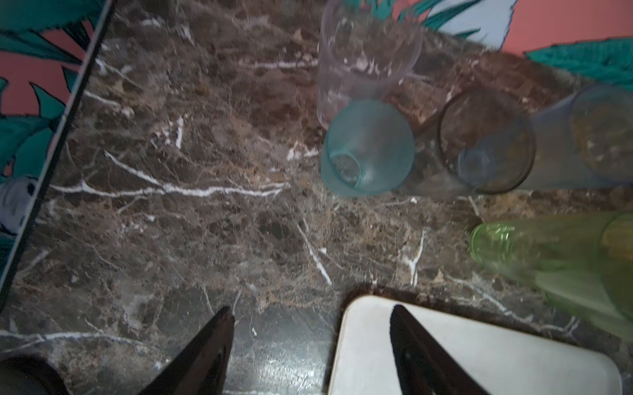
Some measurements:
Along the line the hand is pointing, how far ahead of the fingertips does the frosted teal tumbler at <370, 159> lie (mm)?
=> 123
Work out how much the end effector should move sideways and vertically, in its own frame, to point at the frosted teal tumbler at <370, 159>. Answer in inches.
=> right by 2.1 / up by 0.9
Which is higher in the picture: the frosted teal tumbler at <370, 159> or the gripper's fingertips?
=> the frosted teal tumbler at <370, 159>
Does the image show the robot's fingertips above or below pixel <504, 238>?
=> below
